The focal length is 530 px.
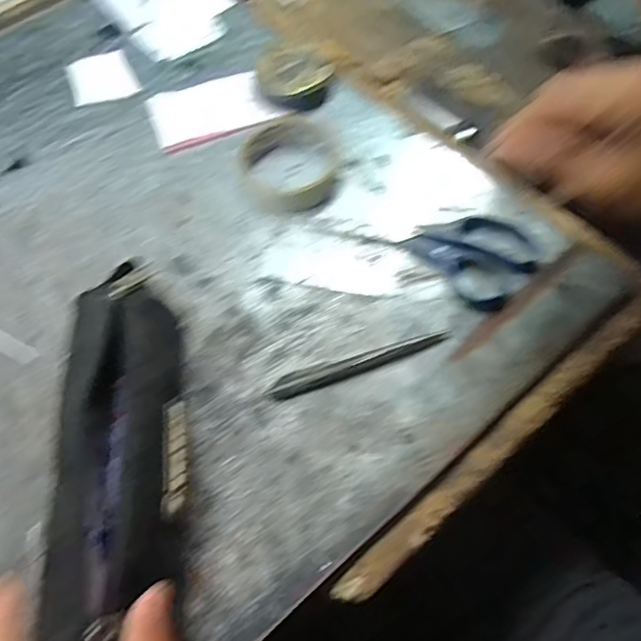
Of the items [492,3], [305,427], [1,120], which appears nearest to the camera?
[305,427]

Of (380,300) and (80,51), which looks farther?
(80,51)

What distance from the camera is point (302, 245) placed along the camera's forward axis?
1.388ft

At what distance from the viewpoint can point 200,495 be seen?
1.108 feet

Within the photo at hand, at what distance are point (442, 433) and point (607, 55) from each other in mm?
471

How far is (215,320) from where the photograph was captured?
40.0cm

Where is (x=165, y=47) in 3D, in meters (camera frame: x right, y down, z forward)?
(-0.162, -0.285, 0.549)

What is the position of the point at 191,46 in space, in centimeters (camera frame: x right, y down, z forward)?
(-13.4, -28.4, 54.6)

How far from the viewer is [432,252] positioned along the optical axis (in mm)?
401

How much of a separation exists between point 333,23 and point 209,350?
420 millimetres

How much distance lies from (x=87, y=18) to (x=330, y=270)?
0.412 metres

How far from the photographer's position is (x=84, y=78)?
0.519 meters

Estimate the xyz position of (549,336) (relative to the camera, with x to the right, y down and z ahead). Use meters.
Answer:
(0.161, 0.011, 0.370)

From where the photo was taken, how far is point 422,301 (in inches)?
15.30

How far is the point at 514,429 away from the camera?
13.78 inches

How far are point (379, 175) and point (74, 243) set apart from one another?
0.262 metres

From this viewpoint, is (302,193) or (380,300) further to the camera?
(302,193)

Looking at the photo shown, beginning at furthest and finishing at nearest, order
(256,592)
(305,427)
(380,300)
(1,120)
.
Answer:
(1,120), (380,300), (305,427), (256,592)

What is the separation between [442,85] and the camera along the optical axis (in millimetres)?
530

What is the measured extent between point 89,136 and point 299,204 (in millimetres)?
214

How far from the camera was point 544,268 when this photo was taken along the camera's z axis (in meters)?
0.391

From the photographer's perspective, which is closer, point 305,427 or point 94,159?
point 305,427

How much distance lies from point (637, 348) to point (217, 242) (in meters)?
1.218
